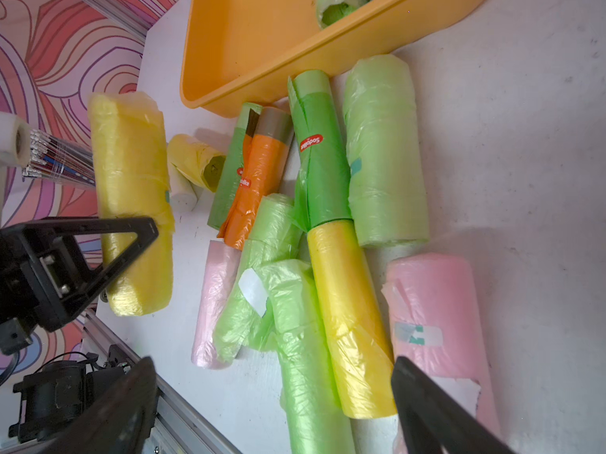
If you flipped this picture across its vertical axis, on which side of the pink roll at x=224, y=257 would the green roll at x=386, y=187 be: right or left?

left

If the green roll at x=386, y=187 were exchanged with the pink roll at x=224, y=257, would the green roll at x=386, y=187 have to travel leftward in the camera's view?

yes

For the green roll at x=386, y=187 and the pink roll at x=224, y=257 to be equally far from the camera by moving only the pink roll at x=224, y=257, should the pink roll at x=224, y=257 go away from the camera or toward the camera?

toward the camera

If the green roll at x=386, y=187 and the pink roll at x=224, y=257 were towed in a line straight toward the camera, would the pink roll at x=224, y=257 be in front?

no

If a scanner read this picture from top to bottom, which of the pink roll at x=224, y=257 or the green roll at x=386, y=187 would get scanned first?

the green roll

